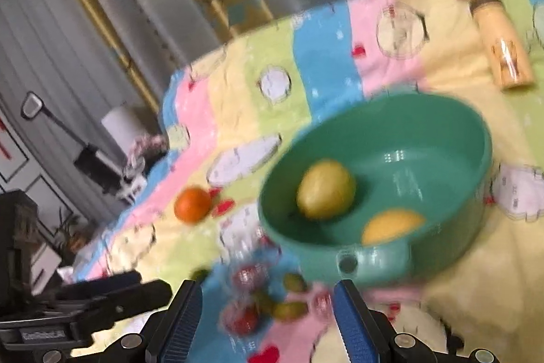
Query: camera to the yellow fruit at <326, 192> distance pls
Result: approx. 272 millimeters
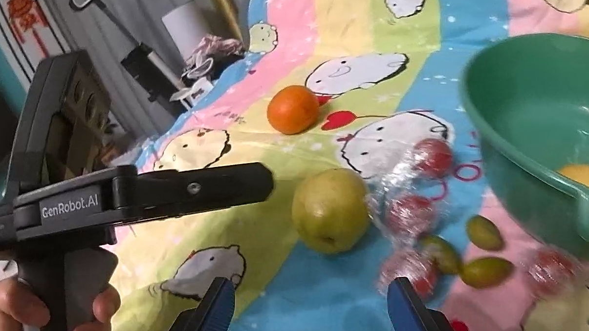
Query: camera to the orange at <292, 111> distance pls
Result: approx. 338 millimeters
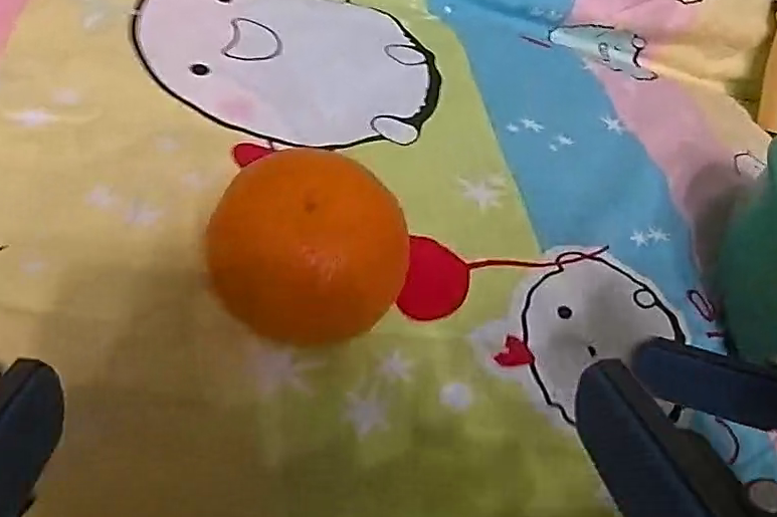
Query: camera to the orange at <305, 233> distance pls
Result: approx. 179 millimeters
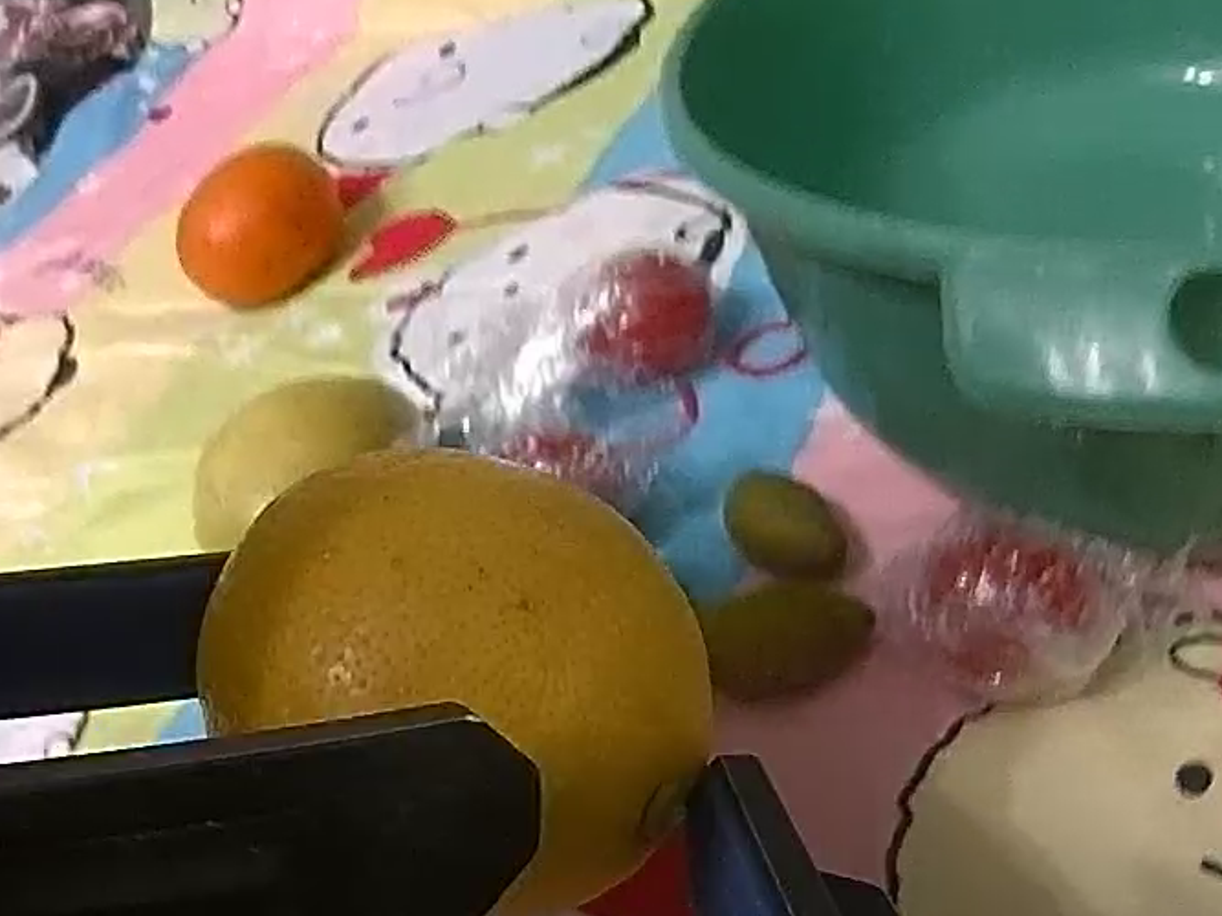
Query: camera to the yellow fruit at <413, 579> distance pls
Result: approx. 108 millimeters
